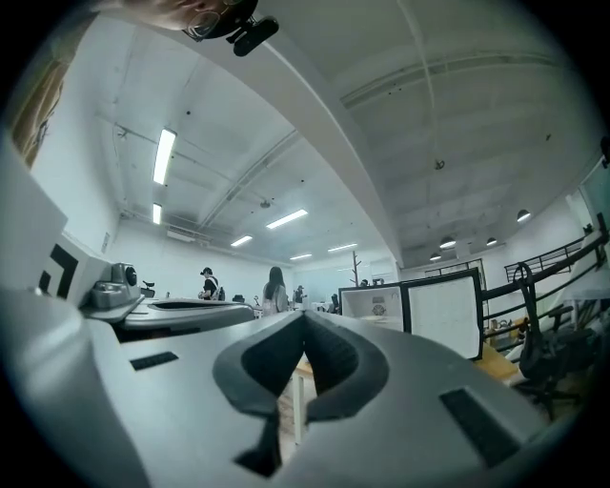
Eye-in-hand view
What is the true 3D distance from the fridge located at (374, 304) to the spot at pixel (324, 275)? roughly 5.19 metres
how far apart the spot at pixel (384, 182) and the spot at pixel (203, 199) roughly 4.55 metres
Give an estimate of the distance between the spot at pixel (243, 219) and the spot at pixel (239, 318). roughly 4.96 metres
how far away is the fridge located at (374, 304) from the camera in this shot roughly 0.92 metres
